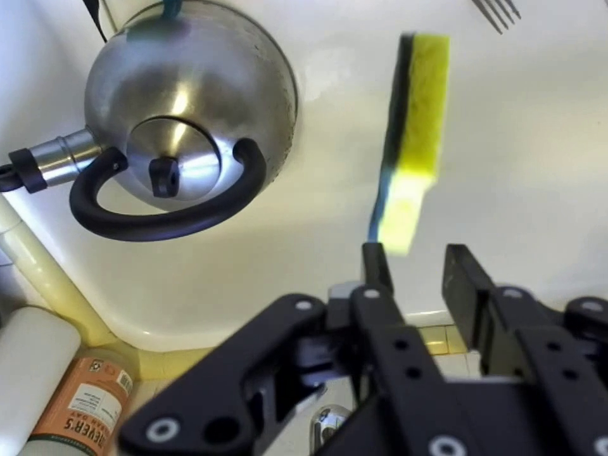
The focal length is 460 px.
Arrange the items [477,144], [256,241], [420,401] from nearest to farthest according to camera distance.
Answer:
[420,401] < [477,144] < [256,241]

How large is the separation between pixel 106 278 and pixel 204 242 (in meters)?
0.12

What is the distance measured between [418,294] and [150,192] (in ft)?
0.88

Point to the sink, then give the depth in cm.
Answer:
[553, 190], 48.7 cm

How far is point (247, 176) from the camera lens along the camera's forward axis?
0.35 metres

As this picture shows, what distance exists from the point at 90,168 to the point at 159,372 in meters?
0.24

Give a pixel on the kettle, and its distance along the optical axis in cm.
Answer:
(192, 101), 38.1 cm

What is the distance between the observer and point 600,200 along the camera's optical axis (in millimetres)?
476

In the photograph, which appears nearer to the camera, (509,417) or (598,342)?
(509,417)

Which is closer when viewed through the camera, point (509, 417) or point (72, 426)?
point (509, 417)

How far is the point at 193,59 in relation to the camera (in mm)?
393

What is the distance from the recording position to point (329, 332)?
0.12 m

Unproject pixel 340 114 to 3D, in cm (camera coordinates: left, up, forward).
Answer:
(-3.8, 11.7, 47.6)

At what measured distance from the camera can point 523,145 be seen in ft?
1.55

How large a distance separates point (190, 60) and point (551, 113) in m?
0.34

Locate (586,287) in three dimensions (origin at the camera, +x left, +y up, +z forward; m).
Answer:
(-0.266, -0.056, 0.424)

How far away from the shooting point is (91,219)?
32.0 cm

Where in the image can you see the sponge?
(415, 142)

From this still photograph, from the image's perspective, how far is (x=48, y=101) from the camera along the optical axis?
43.2 cm

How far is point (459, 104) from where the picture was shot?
45.5cm
